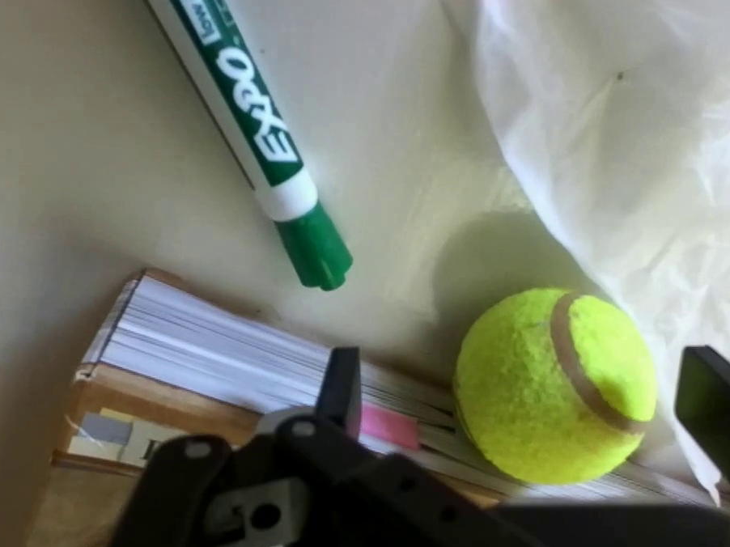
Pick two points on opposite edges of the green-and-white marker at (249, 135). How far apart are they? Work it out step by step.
Real span ~ 1.6 cm
Edge pixels: (230, 146), (283, 117)
Apparent span = sqrt((283 - 230)**2 + (146 - 117)**2) = 60 px
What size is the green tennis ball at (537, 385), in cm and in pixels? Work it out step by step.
Real span ~ 6.2 cm
Edge pixels: (453, 385), (656, 385)
Apparent span = 656 - 453 = 203 px
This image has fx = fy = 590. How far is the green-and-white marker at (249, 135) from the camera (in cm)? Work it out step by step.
Distance = focal length * real span / apparent span = 590 * 1.6 / 60 = 15.7 cm
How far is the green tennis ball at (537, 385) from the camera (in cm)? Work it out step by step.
Distance = focal length * real span / apparent span = 590 * 6.2 / 203 = 18.0 cm
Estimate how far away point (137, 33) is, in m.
0.157
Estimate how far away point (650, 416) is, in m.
0.179
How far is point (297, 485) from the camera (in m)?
0.110
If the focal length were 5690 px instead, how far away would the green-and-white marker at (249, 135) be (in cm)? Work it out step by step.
Distance = focal length * real span / apparent span = 5690 * 1.6 / 60 = 151.7 cm
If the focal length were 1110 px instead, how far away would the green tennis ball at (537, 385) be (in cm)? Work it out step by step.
Distance = focal length * real span / apparent span = 1110 * 6.2 / 203 = 33.9 cm
